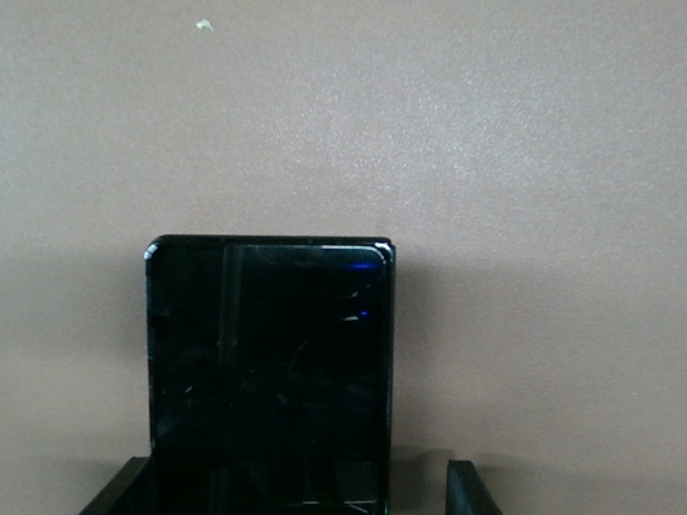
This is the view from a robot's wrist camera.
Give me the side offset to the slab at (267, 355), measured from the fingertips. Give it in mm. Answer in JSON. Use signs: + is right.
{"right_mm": -8}
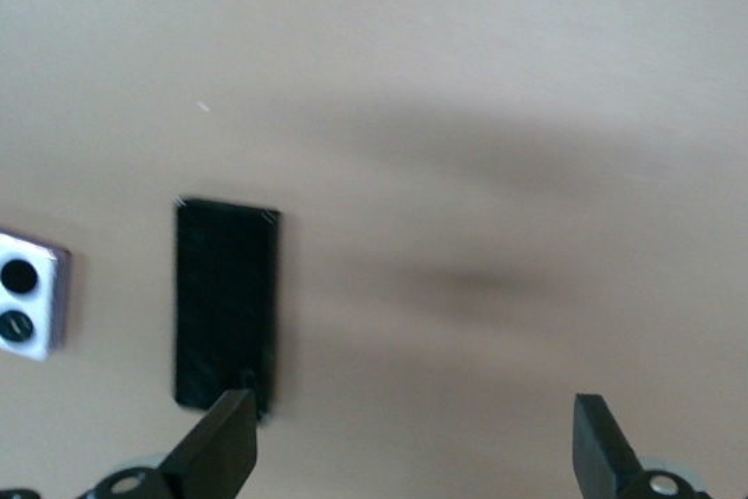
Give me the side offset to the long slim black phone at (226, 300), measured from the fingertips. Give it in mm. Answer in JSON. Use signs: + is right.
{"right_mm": -143}
